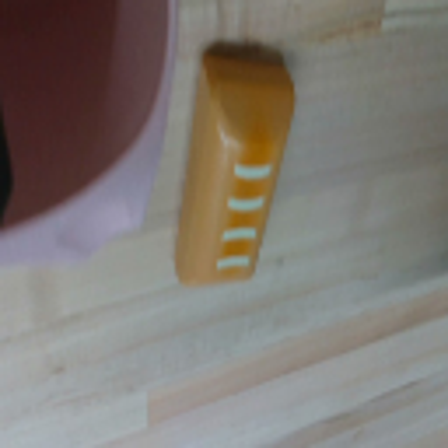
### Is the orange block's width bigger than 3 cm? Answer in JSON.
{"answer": true}

